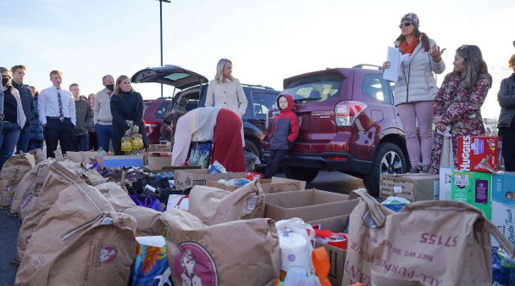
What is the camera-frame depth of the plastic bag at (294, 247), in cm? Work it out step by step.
Opposite edges: (286, 219), (286, 271)
Actual size parallel to the image plane ≈ 21.5 cm
Apparent size = 271 - 219 = 52 px
Focal length ≈ 390 px
Depth = focal length × actual size / apparent size = 390 × 21.5 / 52 = 161.2 cm
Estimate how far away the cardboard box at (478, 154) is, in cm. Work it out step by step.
Opposite edges: (456, 154), (499, 154)
Actual size parallel to the image plane ≈ 32.1 cm
Apparent size = 499 - 456 = 43 px
Depth = focal length × actual size / apparent size = 390 × 32.1 / 43 = 291.1 cm
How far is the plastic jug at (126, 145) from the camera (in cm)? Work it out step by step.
Opposite edges: (126, 135), (126, 152)
Actual size parallel to the image plane ≈ 25.7 cm
Apparent size = 152 - 135 = 17 px
Depth = focal length × actual size / apparent size = 390 × 25.7 / 17 = 589.6 cm
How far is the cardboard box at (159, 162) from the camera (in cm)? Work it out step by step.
Opposite edges: (143, 161), (170, 161)
Actual size parallel to the image plane ≈ 33.2 cm
Apparent size = 170 - 143 = 27 px
Depth = focal length × actual size / apparent size = 390 × 33.2 / 27 = 479.6 cm
